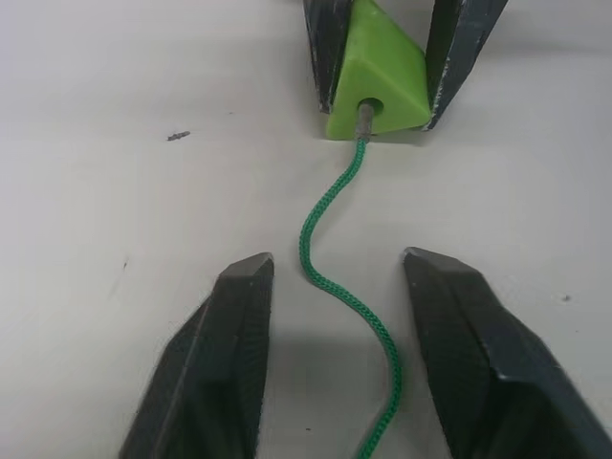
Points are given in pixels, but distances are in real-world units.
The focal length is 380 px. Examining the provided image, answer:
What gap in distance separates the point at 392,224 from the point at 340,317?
3.0cm

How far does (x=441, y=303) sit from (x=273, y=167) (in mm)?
64

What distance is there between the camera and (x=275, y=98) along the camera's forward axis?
0.126m

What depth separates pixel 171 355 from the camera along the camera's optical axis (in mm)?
65

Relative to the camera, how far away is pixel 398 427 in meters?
0.083

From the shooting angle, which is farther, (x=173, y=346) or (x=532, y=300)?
(x=532, y=300)

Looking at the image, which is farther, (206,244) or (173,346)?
(206,244)

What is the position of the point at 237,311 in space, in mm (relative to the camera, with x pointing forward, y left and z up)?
(70, 13, -15)

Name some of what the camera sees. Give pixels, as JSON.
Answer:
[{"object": "green lace", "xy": [313, 221]}]

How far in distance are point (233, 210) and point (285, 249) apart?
19mm

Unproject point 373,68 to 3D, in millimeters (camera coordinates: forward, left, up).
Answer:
(95, -17, 40)

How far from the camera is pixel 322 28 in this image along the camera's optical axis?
3.91 inches

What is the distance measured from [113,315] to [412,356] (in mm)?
78

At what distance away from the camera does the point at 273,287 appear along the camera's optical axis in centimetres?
9.9

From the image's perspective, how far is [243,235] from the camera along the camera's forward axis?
0.101 metres

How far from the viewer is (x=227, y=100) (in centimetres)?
12.7

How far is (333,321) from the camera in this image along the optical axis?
9.5 centimetres

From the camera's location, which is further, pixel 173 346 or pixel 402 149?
pixel 402 149
